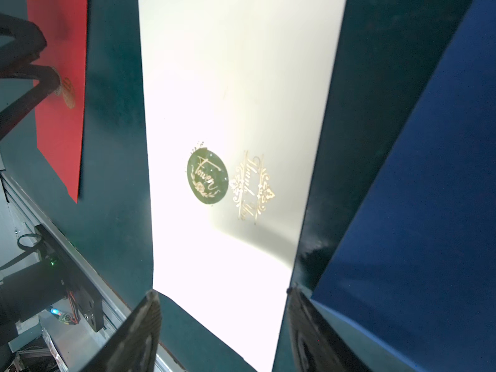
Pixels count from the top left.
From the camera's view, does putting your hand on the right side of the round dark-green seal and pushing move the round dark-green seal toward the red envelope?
yes
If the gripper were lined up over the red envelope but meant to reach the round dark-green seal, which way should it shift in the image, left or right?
right
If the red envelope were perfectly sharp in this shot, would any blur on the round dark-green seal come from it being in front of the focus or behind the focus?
in front of the focus
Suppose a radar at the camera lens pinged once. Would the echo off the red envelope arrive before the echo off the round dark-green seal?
no
